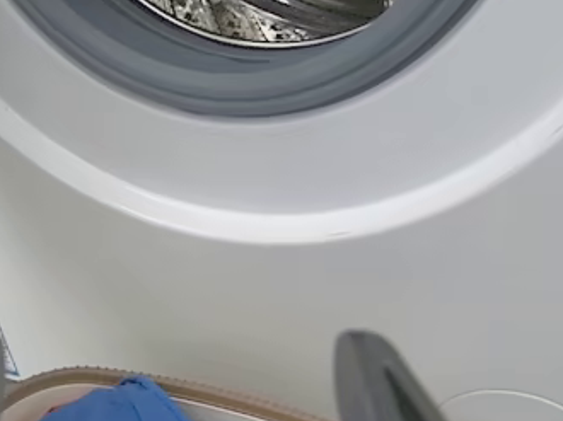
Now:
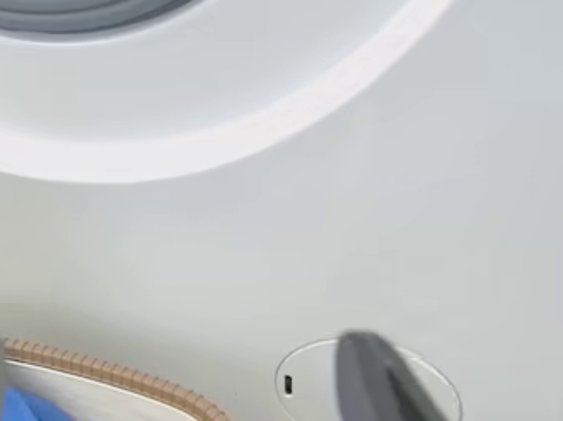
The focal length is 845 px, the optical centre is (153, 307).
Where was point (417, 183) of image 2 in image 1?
out of view
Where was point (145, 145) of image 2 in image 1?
[318, 211]
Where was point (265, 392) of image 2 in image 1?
out of view
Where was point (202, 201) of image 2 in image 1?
[369, 261]
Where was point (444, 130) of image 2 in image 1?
out of view
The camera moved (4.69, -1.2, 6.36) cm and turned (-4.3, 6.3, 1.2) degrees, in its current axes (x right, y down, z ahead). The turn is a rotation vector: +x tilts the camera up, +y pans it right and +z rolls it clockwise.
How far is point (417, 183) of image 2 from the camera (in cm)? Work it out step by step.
Match in image 1: out of view, so can't triangulate
Depth ≈ 40.1 cm
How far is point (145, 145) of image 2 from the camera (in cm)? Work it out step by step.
Match in image 1: (318, 211)
Lens distortion: small
Corrected for the turn = (318, 211) rotated by (4.3, -6.3, -1.2) degrees = (222, 146)
Parallax in x = 222 - 145 = 77 px
Pixels from centre = 222 - 153 = 69 px
Depth = (focal length * move right - pixels from centre * move ahead) / parallax = (845 * 4.69 - 69 * 6.36) / 77 = (3963.05 - 438.84) / 77 = 3524.21 / 77 = 45.8 cm
